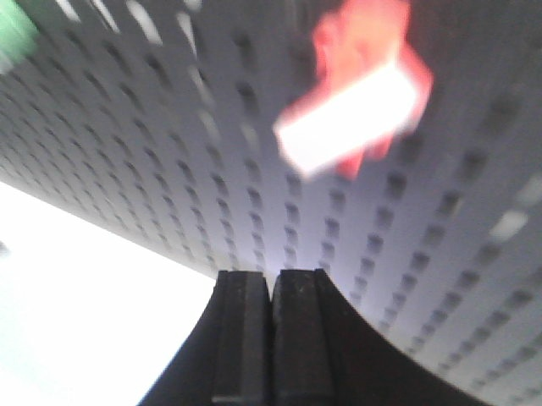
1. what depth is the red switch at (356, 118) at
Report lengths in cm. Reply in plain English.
Roughly 11.2cm.
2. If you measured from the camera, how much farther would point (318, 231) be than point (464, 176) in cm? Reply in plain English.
Point (318, 231) sits 5.0cm further back.
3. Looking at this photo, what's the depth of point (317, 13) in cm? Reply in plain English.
Depth: 11.2cm.
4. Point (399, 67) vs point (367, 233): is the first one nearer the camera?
yes
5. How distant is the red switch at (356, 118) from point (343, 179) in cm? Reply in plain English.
Around 4.3cm, point to point.
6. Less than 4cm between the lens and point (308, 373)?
no
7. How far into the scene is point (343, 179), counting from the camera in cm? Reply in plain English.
I'd say 15.3cm.
